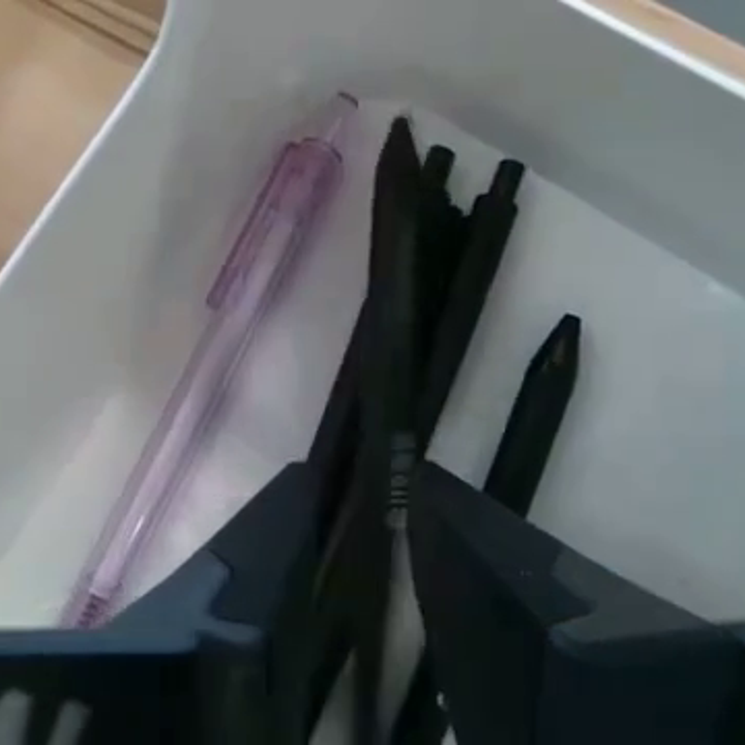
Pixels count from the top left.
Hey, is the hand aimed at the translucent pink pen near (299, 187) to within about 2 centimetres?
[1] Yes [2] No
[2]

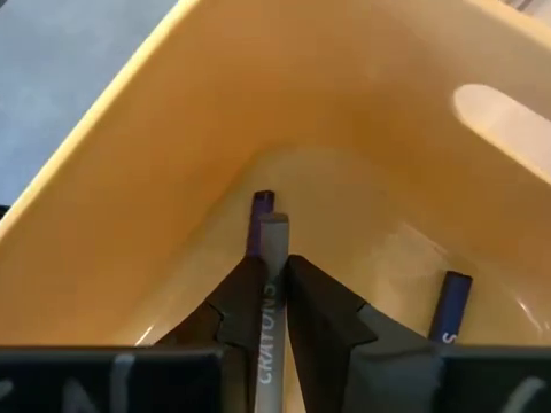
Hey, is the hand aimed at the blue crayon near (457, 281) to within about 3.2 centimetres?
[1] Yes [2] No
[2]

